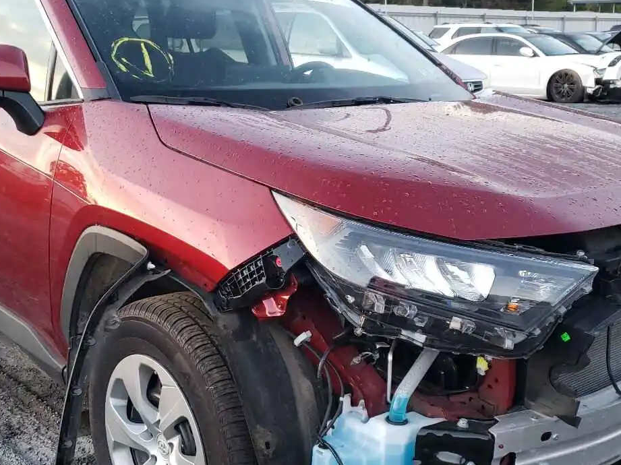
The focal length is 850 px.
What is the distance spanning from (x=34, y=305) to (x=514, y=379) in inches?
70.5

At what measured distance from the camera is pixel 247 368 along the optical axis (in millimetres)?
2132

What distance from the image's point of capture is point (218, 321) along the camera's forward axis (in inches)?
86.3

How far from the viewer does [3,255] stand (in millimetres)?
3153

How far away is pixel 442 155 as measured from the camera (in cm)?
236

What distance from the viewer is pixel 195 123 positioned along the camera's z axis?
98.1 inches

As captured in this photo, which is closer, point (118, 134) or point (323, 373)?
point (323, 373)

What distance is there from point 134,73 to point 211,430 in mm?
1266

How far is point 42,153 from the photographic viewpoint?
2.82 metres

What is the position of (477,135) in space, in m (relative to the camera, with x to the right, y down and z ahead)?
(0.52, -0.30, 2.69)

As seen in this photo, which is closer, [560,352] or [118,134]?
[560,352]

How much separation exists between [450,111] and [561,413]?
1.37m

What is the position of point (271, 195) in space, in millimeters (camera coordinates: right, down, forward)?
(-100, -94, 2161)

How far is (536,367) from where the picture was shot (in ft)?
6.87

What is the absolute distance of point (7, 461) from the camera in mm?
3274

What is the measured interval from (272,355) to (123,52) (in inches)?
51.0

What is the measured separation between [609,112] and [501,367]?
15.9 m

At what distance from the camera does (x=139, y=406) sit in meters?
2.50

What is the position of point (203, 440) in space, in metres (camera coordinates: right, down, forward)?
(-0.28, 0.55, 2.22)

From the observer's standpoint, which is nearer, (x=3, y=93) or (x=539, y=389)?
(x=539, y=389)

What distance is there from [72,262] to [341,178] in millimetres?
1064
